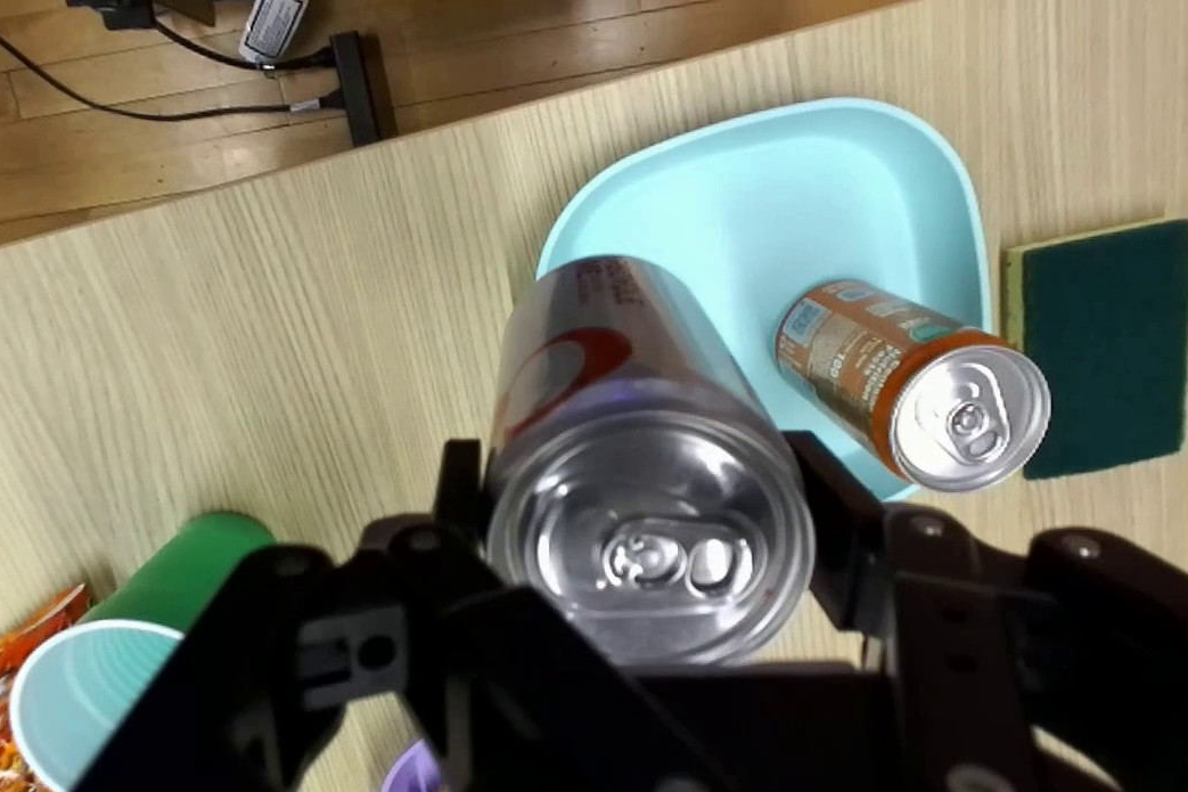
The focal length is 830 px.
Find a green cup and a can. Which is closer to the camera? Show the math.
Green cup: pixel (85, 672), depth ≈ 34.6 cm
Can: pixel (653, 522), depth ≈ 13.8 cm
Compare the depths: 13.8 < 34.6
Answer: can
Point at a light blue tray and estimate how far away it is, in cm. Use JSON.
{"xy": [804, 194], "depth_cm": 36.1}
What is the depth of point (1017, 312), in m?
0.367
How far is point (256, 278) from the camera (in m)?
0.375
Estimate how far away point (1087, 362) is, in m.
0.370
